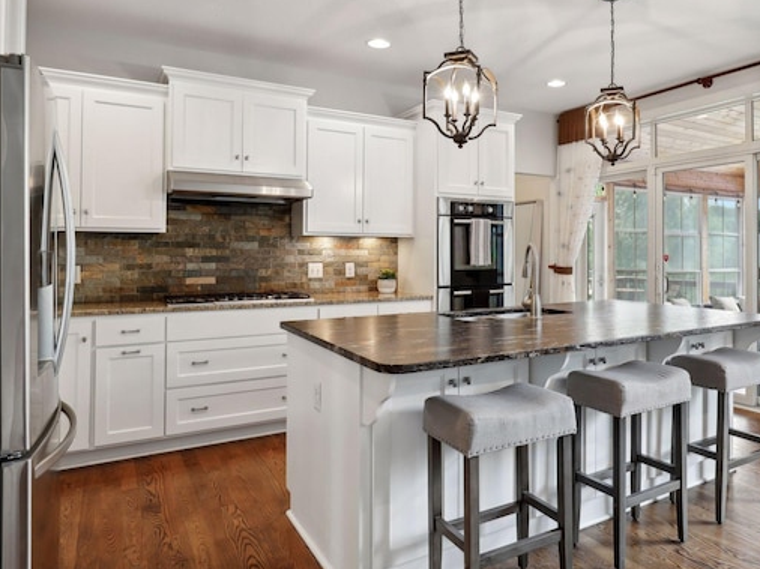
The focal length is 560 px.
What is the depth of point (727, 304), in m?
4.625
